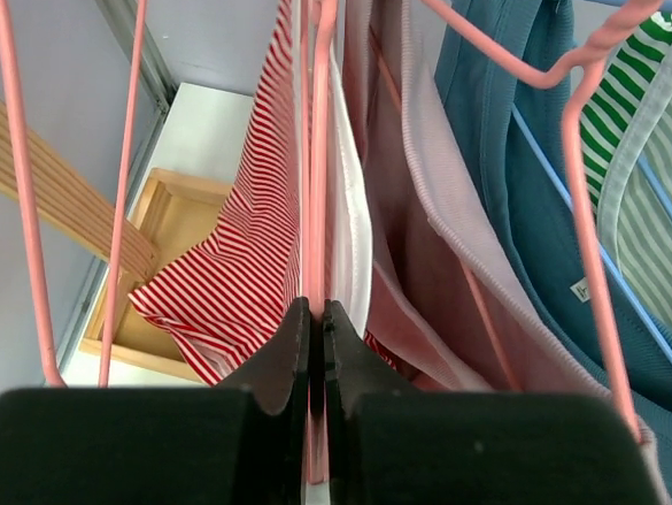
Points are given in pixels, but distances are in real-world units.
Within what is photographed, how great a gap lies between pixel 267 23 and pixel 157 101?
242 mm

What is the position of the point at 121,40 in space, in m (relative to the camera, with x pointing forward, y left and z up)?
(0.548, 0.268, 0.263)

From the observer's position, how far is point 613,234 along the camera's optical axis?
277 mm

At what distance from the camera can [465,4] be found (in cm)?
23.6

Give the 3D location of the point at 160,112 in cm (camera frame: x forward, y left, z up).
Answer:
(67.1, 26.6, 21.2)

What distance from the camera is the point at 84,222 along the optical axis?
0.391m

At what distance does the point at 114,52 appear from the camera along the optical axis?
546mm

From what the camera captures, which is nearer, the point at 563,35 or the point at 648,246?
the point at 563,35

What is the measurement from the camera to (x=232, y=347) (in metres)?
0.509

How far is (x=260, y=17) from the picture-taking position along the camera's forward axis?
513 millimetres

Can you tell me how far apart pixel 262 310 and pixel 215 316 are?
0.057 metres

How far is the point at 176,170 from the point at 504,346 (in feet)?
1.758

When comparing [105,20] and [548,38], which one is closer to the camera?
[548,38]

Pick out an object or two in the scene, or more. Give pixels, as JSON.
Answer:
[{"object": "pink hanger", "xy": [317, 146]}]

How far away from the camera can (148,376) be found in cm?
53.5

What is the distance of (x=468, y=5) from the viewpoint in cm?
23.4

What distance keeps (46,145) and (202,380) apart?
280 mm

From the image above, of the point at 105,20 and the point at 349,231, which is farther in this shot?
the point at 105,20
